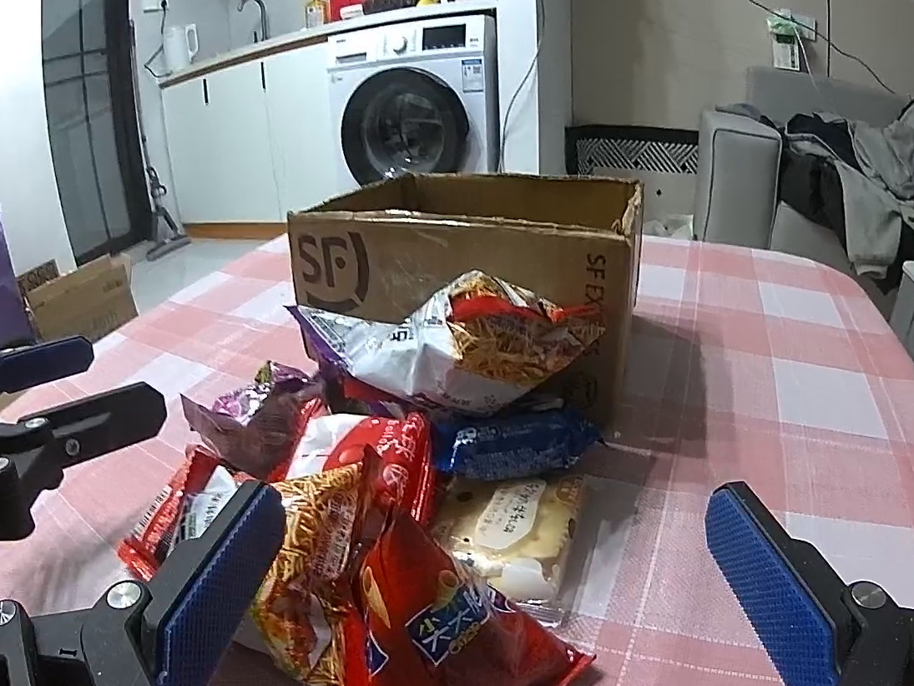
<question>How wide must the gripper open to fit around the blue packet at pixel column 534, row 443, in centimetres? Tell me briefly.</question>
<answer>Somewhere near 3.3 centimetres.</answer>
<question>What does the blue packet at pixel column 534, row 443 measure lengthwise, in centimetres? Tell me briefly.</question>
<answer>Around 8.8 centimetres long.</answer>
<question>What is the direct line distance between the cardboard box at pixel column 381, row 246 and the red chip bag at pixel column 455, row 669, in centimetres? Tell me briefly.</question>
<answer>Looks like 23.6 centimetres.</answer>
